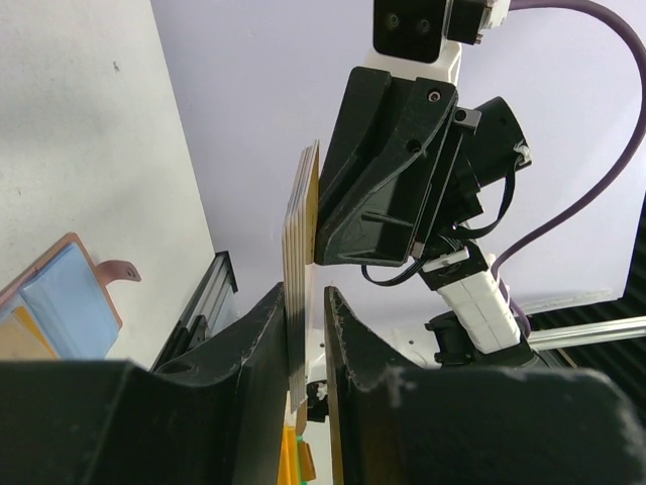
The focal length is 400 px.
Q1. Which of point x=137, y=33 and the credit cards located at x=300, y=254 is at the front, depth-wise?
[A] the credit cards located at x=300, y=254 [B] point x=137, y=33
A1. A

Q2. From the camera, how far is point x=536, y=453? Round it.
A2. 3cm

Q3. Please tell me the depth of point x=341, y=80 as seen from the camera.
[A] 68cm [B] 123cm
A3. A

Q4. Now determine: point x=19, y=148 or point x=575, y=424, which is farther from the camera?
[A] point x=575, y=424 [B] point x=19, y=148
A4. B

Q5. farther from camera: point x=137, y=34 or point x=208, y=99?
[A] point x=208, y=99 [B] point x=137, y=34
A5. A

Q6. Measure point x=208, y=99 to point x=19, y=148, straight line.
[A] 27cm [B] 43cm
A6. B

